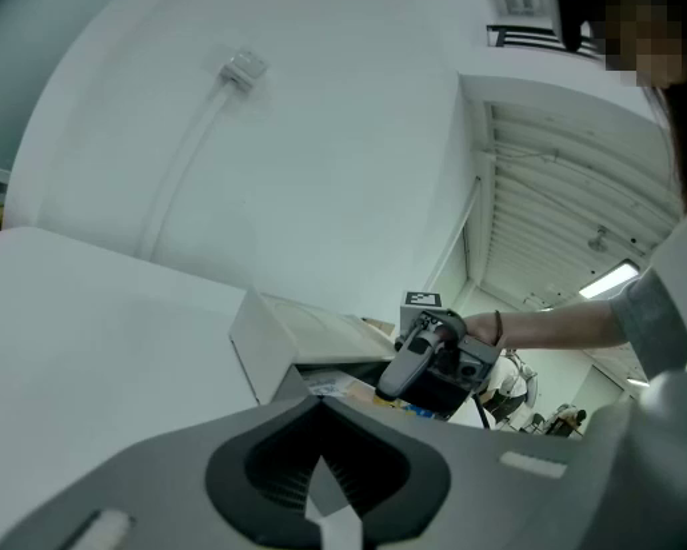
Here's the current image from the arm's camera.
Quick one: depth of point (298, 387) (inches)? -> 5.9
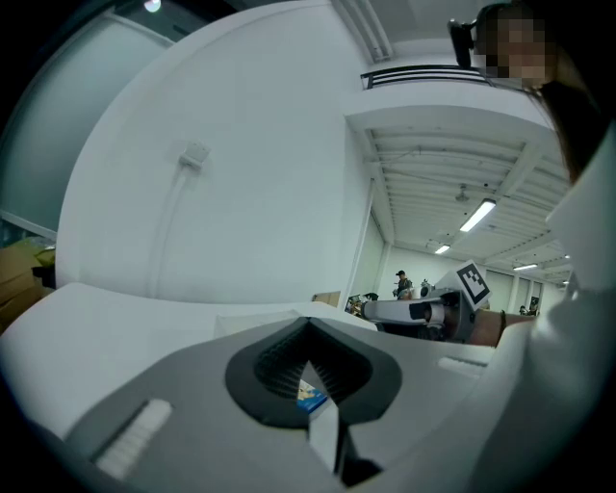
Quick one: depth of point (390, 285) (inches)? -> 164.9
